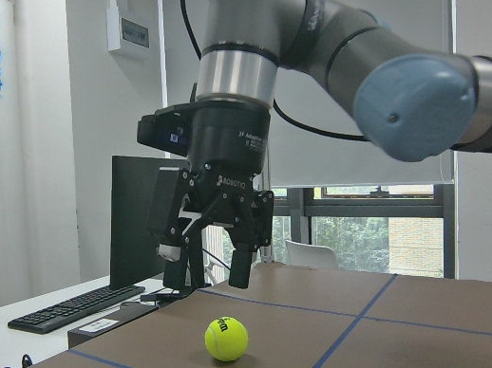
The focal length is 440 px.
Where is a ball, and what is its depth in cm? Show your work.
Pixel: (226, 337)
Edge pixels: (204, 339), (248, 339)
Size in the image = 248 - 204 = 44 px
Real size ≈ 6.8 cm
Depth = focal length · real size / size in the image = 440 · 6.8 / 44 = 68.0 cm
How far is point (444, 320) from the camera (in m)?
0.85
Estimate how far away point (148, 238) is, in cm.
114.2
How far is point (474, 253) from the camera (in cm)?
210.3
